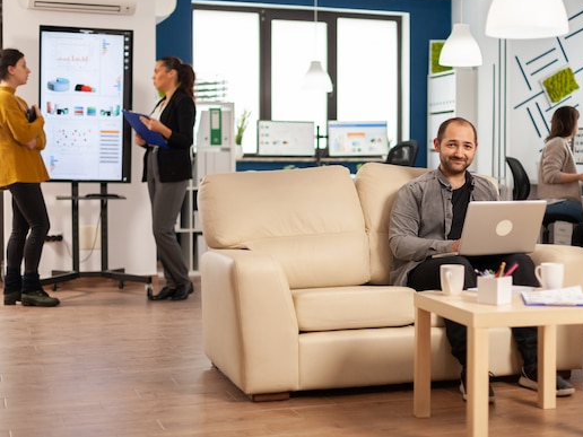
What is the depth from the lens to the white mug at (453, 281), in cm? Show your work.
Edge pixels: (452, 264), (452, 295)
Physical size across the line of sight ≈ 9.8 cm
Size in the image = 295 - 264 = 31 px
Focal length ≈ 940 px
Depth = focal length × physical size / size in the image = 940 × 9.8 / 31 = 297.2 cm
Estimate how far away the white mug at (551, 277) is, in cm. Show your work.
Edge pixels: (535, 274), (564, 274)
Physical size across the line of sight ≈ 9.3 cm
Size in the image = 564 - 535 = 29 px
Depth = focal length × physical size / size in the image = 940 × 9.3 / 29 = 301.4 cm
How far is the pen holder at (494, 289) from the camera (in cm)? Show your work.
Edge pixels: (477, 290), (512, 290)
Physical size across the line of sight ≈ 10.5 cm
Size in the image = 512 - 477 = 35 px
Depth = focal length × physical size / size in the image = 940 × 10.5 / 35 = 282.0 cm
